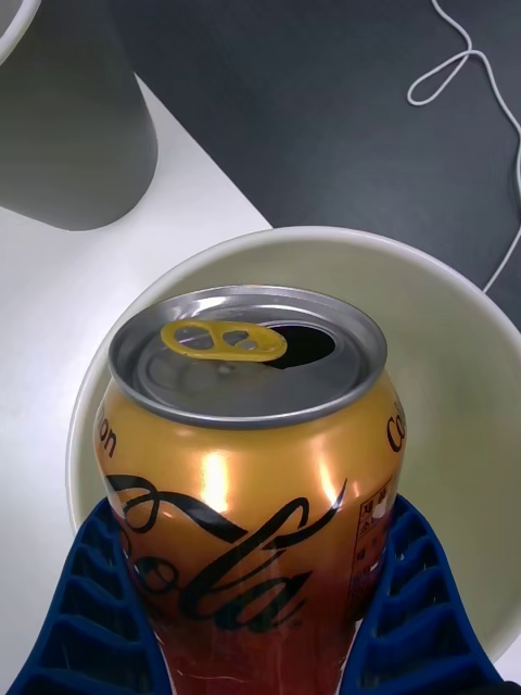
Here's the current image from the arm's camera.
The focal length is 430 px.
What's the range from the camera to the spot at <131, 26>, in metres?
1.143

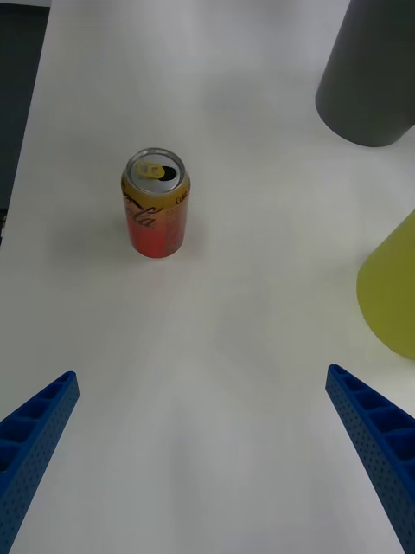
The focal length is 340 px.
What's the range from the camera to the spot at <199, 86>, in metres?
0.532

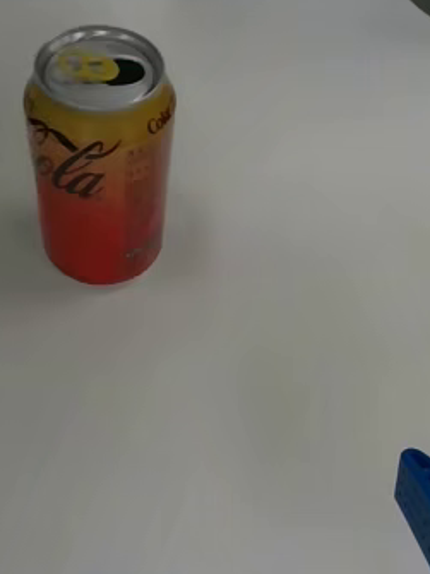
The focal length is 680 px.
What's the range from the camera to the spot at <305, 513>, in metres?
0.308

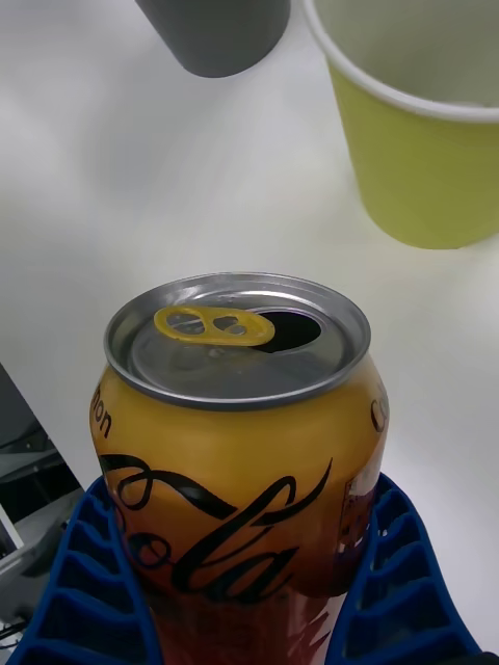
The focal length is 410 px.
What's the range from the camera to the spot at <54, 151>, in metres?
0.562

